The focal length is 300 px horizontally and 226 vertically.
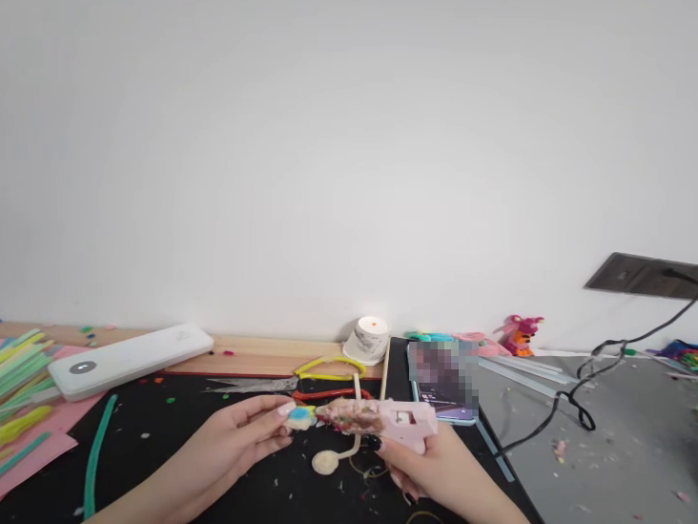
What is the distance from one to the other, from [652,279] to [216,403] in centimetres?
68.7

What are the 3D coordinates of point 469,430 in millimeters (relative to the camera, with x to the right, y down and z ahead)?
(153, 282, 365)

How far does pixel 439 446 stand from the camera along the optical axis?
0.866ft

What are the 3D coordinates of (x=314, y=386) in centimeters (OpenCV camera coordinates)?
(-4.2, 21.9, 40.4)

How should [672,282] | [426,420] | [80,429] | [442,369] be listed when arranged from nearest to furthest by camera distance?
1. [426,420]
2. [80,429]
3. [442,369]
4. [672,282]

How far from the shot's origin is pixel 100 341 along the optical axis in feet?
1.472

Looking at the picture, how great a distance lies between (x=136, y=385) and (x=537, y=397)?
1.767 ft

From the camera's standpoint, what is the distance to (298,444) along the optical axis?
1.082ft

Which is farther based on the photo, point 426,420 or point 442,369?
point 442,369

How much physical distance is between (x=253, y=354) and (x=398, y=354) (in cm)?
21.7

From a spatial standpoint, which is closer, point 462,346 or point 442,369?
point 442,369

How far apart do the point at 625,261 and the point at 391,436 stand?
0.471m

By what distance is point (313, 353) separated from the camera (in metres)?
0.469

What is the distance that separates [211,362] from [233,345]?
0.133ft

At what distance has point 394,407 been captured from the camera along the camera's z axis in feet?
0.886

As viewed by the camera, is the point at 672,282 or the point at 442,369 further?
the point at 672,282

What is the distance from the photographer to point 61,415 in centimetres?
34.1

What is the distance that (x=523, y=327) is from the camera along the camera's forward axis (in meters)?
0.490

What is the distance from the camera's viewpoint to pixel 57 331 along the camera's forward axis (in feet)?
1.517

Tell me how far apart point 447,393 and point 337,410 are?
20.4 cm

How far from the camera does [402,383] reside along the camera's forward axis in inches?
16.31

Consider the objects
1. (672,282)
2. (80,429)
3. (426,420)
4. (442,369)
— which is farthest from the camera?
(672,282)

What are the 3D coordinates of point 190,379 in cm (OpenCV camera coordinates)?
(-19.3, 19.5, 39.8)
